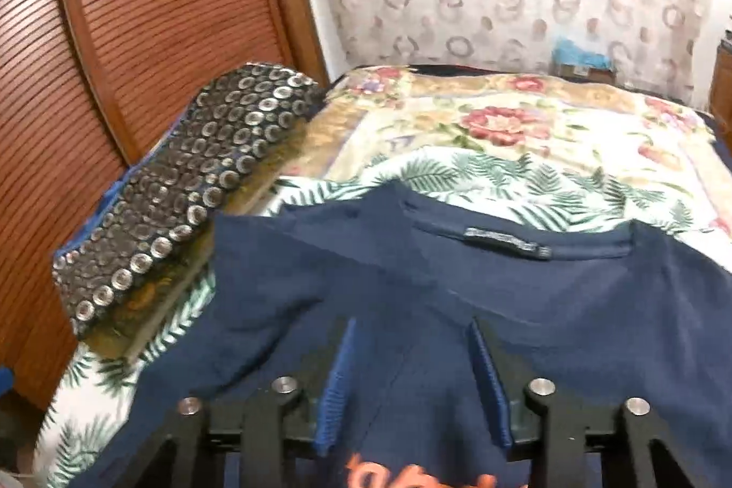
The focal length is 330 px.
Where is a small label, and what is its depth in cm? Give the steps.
Position in the image: (478, 236)
Edges: (464, 232), (551, 254)
Span in the image = sqrt((551 - 464)^2 + (254 - 232)^2) = 90 px
Real span ≈ 6.0 cm
Depth = focal length * real span / span in the image = 330 * 6.0 / 90 = 22.0 cm
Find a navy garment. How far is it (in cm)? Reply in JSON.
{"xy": [627, 311], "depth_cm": 16.2}
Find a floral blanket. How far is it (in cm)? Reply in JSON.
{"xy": [529, 190], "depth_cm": 62.7}
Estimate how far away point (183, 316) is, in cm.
21.4
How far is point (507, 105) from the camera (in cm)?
96.2
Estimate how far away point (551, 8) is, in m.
1.327
